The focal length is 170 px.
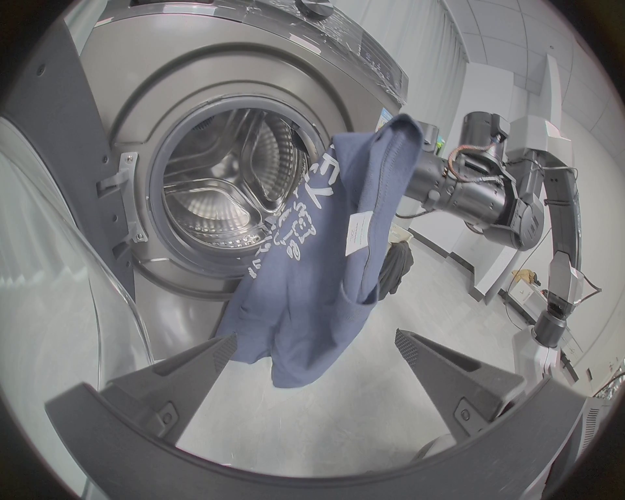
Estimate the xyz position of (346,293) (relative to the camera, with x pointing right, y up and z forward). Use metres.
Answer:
(0.031, -0.040, 0.148)

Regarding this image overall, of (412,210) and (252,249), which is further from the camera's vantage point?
(412,210)

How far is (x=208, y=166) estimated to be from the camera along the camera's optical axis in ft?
1.354

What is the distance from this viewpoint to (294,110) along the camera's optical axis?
0.688ft

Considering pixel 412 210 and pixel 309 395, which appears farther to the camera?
pixel 412 210

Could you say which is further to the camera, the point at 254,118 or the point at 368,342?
the point at 368,342

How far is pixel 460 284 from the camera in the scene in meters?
1.413

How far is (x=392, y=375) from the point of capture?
0.502m

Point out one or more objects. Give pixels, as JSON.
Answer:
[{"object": "garment", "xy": [325, 261]}]

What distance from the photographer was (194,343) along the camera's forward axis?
36.1 cm

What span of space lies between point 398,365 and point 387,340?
0.407 feet

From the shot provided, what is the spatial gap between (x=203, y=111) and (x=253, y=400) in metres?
0.616

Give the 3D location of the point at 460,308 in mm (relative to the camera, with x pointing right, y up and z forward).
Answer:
(1163, -464, 1013)

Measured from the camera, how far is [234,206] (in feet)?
1.759

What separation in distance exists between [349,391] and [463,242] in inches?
102.85

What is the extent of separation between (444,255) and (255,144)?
2.666 metres

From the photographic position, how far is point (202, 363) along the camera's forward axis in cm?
6.1

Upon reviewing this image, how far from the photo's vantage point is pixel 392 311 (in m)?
0.817
